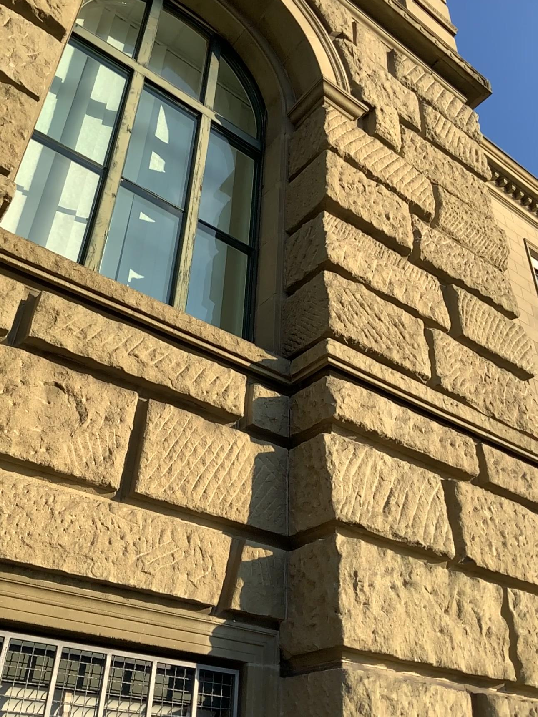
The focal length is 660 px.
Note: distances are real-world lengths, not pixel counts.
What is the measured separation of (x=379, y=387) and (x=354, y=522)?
827 mm

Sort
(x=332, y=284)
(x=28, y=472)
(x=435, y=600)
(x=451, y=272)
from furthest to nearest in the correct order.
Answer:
(x=451, y=272), (x=332, y=284), (x=435, y=600), (x=28, y=472)

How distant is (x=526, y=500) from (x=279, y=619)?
175cm

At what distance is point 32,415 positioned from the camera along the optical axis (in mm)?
2565

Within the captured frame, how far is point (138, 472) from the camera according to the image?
9.15 feet

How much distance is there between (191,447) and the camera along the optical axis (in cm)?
299

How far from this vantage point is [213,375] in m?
3.21

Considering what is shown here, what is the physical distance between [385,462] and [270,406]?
638 mm

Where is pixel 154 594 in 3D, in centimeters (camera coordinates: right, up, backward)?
(-44, -91, -260)

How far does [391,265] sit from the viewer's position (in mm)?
4182

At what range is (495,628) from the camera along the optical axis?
3172 millimetres

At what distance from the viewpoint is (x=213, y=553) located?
2.83 m

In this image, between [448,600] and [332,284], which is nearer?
[448,600]

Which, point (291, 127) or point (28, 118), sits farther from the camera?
point (291, 127)

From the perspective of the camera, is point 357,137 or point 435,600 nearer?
point 435,600

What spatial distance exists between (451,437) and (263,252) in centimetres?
166

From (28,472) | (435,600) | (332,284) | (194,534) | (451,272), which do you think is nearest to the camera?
(28,472)

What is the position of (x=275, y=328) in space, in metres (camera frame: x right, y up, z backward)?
(0.04, 0.18, -3.88)

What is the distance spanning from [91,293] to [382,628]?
1.89 metres

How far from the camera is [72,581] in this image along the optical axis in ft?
8.00

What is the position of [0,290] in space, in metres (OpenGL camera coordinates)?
(-1.10, 0.28, -2.72)

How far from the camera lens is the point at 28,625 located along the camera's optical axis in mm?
2343

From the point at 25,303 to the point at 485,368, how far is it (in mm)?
2858
